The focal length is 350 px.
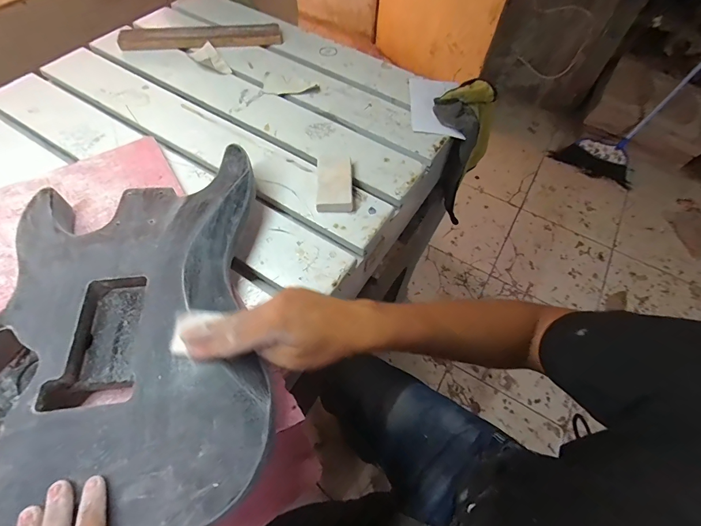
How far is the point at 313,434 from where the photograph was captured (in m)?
1.081

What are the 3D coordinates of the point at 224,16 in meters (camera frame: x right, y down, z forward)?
(-0.275, -0.537, 0.770)

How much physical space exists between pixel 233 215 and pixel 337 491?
35.69 inches

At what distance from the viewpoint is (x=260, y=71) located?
25.61 inches

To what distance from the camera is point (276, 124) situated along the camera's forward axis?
0.585 m

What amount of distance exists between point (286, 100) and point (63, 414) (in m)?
0.537

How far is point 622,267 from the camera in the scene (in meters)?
1.369

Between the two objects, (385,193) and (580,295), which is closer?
(385,193)

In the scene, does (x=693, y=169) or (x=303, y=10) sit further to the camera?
(x=303, y=10)

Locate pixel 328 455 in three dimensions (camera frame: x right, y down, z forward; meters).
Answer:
(-0.064, 0.569, 1.042)

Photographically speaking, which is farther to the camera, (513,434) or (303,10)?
(303,10)

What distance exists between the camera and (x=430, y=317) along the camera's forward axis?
38.2 centimetres

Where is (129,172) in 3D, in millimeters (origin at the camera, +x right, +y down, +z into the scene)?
(-315, -129, 505)

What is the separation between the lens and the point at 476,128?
624 millimetres

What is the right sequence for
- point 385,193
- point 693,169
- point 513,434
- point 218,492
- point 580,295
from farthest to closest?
point 693,169 > point 580,295 > point 513,434 > point 385,193 > point 218,492

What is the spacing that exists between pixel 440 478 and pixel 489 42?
164.8 cm

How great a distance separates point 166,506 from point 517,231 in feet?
4.863

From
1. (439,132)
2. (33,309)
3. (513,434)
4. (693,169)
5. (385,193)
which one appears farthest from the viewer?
(693,169)

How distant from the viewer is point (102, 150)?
543 mm

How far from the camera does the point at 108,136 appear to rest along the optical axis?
55.8 centimetres

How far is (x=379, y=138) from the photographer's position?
1.912 feet

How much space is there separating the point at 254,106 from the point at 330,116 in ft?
0.430

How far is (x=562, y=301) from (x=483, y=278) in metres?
0.296
